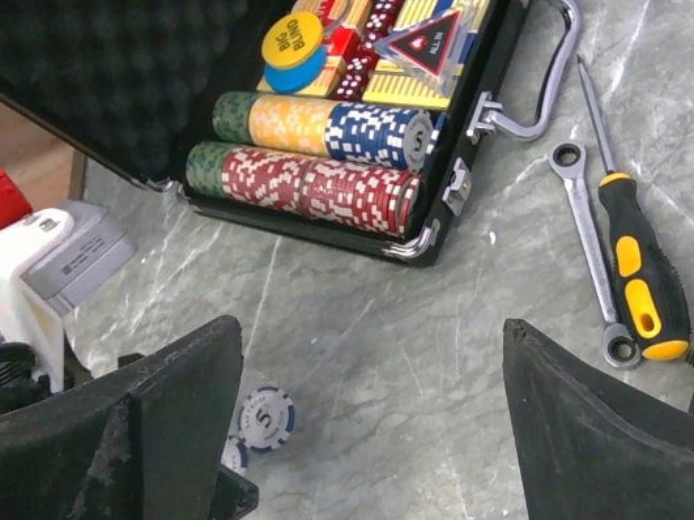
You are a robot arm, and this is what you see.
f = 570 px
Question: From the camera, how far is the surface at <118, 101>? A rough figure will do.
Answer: Approx. 39 cm.

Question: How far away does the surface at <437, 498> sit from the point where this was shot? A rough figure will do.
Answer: Approx. 30 cm.

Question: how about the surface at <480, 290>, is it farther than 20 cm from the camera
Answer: Yes.

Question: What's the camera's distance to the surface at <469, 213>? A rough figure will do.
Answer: Approx. 35 cm.

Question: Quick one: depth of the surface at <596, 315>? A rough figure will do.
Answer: Approx. 29 cm.

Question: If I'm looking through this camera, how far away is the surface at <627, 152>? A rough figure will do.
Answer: Approx. 32 cm.

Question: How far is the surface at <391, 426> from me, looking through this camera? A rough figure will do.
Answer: Approx. 32 cm.

